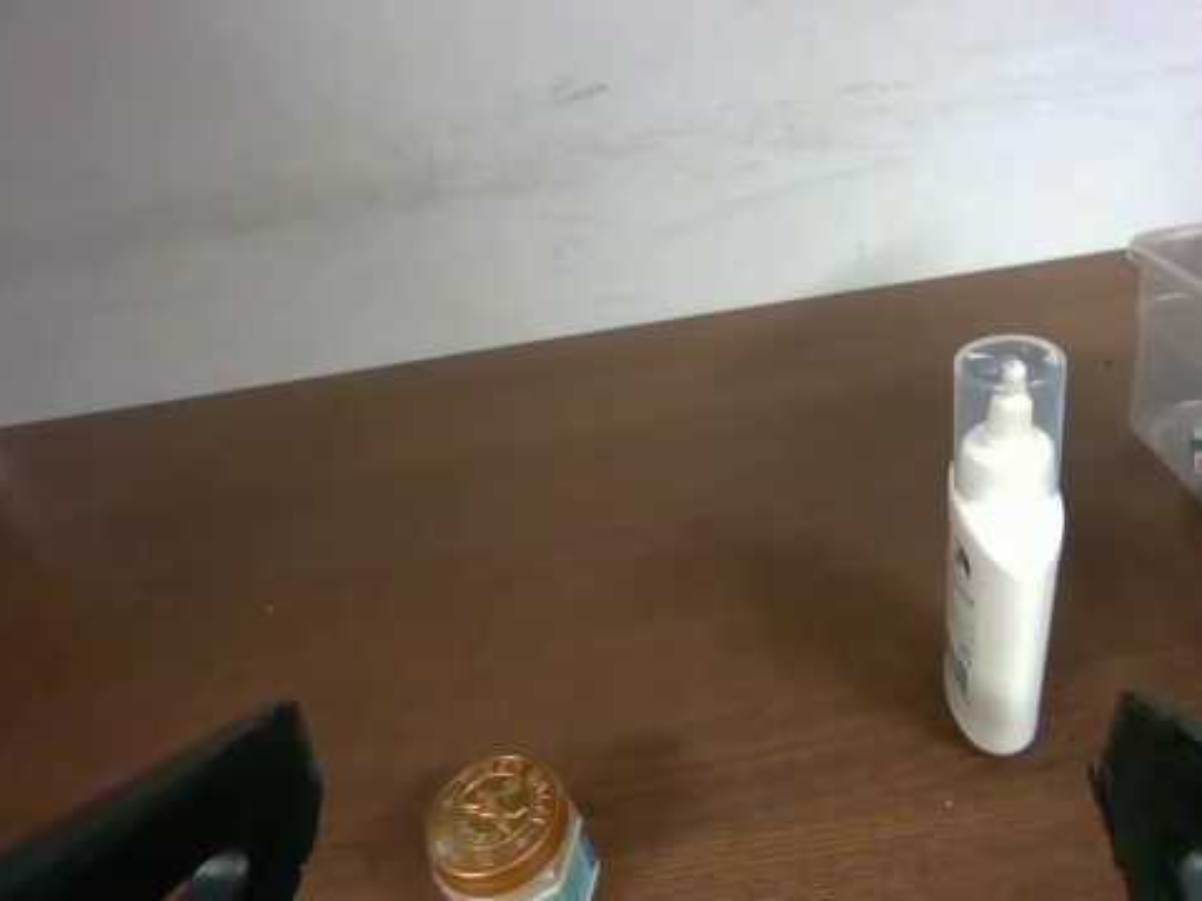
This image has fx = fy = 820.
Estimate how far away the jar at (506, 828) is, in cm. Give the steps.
True size: about 4.2 cm
Opposite edges: (429, 828), (582, 828)
Size in the image = 582 - 429 = 153 px
Depth = focal length * true size / size in the image = 820 * 4.2 / 153 = 22.5 cm
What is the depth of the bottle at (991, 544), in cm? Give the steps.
True size: about 3.0 cm
Opposite edges: (951, 544), (1061, 546)
Size in the image = sqrt((1061 - 951)^2 + (546 - 544)^2) = 110 px
Depth = focal length * true size / size in the image = 820 * 3.0 / 110 = 22.4 cm
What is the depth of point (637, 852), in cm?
26.4
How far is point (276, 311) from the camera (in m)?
0.603
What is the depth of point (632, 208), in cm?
58.3
